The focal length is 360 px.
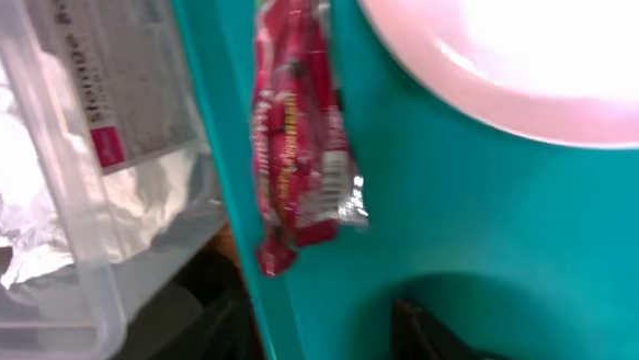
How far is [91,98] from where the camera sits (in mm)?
107

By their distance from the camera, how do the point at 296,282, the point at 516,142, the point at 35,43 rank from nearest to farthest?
the point at 35,43, the point at 516,142, the point at 296,282

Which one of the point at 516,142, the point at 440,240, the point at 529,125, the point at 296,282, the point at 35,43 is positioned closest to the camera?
the point at 35,43

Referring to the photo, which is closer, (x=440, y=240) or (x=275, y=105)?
(x=275, y=105)

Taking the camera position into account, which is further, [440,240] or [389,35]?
[440,240]

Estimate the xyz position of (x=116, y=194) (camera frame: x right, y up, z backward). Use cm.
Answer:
(-9.3, -0.7, -16.3)

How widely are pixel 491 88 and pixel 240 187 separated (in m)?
0.120

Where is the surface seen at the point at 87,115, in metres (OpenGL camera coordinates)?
(-0.069, 0.019, -0.105)

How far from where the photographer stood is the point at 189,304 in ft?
0.615

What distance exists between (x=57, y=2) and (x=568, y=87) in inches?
6.70

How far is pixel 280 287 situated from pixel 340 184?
7.2 cm

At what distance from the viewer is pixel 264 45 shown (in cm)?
14.0

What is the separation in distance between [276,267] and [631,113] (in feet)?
0.458

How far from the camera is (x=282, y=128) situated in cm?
14.0

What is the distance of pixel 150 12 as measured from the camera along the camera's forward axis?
143mm

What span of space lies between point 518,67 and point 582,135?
3.3 centimetres

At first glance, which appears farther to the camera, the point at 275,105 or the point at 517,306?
the point at 517,306

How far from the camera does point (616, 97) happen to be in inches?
5.01

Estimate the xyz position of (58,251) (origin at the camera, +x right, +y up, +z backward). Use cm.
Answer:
(-12.8, -3.5, -17.4)

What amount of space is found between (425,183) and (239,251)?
0.327 feet

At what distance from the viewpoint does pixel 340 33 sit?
0.156 meters

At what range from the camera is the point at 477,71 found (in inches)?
5.21

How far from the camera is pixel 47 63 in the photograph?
0.309 feet
